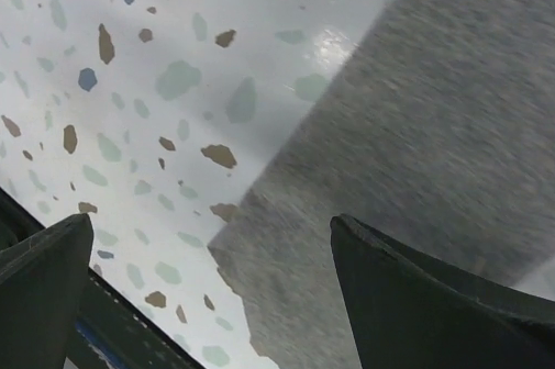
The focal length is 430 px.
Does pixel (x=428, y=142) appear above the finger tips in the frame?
Yes.
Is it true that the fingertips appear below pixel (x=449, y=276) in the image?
No.
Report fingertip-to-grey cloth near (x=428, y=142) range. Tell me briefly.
My estimate: 3.2 inches.
